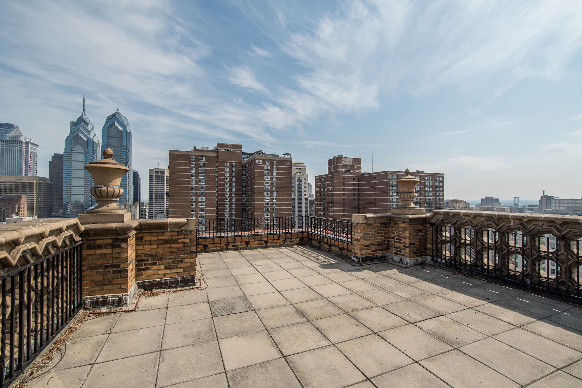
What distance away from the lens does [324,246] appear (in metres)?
8.57

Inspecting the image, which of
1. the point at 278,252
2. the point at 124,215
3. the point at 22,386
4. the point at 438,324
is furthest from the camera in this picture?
the point at 278,252

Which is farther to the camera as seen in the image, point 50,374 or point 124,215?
point 124,215

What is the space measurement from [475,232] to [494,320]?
2598mm

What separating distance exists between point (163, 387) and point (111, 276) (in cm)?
254

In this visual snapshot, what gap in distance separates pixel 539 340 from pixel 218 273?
5634 millimetres

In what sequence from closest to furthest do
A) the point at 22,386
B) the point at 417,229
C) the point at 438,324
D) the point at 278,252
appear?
the point at 22,386 < the point at 438,324 < the point at 417,229 < the point at 278,252

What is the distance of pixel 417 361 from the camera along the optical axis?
8.90ft

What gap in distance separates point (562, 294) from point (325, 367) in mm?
4610

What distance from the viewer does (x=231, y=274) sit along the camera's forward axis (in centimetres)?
594

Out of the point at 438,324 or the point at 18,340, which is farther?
the point at 438,324

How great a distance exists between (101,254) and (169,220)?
1.22 m

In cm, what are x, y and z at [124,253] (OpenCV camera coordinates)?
(-281, 100, 417)

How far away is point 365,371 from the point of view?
2.55 m

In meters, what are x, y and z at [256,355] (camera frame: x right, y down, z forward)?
(-0.39, 1.85, 2.83)

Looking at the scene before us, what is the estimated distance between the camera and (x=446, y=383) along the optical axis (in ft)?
7.78

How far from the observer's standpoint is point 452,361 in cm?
271

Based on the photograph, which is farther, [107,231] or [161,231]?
[161,231]

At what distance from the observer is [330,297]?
178 inches

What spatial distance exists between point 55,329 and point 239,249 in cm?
559

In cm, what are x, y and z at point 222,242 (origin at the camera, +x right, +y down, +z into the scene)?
(-236, 168, 853)

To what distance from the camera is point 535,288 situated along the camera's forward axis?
4.62 m

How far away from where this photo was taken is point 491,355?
9.16 feet
